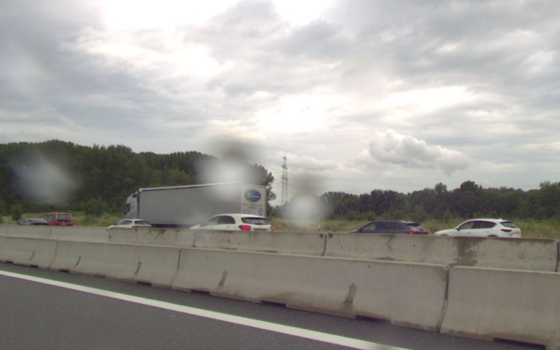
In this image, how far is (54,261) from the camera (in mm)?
15289

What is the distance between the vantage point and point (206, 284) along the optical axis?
9982 mm

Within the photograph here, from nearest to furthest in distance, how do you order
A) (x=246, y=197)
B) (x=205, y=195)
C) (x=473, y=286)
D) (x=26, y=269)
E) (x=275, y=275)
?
(x=473, y=286), (x=275, y=275), (x=26, y=269), (x=246, y=197), (x=205, y=195)

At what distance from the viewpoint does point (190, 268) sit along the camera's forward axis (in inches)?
415

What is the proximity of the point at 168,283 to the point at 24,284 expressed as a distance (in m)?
3.99

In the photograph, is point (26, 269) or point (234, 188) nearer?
point (26, 269)

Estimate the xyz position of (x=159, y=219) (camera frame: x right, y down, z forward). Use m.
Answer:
(-9.62, 3.57, 45.93)

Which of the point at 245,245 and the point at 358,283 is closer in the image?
the point at 358,283

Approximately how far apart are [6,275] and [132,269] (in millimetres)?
4582

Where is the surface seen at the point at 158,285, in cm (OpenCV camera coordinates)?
(-237, 214, 1107)

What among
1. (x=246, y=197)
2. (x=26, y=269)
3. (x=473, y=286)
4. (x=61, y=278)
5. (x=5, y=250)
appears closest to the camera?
(x=473, y=286)

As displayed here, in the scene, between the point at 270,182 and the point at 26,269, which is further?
the point at 270,182

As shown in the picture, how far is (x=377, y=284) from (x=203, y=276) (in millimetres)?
4057

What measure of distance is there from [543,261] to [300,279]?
487 cm

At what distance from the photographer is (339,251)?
1362 centimetres

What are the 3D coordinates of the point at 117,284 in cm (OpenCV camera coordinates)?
(-346, 231, 1220)

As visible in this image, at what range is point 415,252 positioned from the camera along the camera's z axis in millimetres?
11924

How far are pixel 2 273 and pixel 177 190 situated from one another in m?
29.1

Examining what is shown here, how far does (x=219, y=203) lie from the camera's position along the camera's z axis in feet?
133

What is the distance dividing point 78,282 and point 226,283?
15.6 feet

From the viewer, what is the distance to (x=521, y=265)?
10032 mm

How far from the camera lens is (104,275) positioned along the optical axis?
12922mm

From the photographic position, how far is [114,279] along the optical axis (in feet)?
41.0
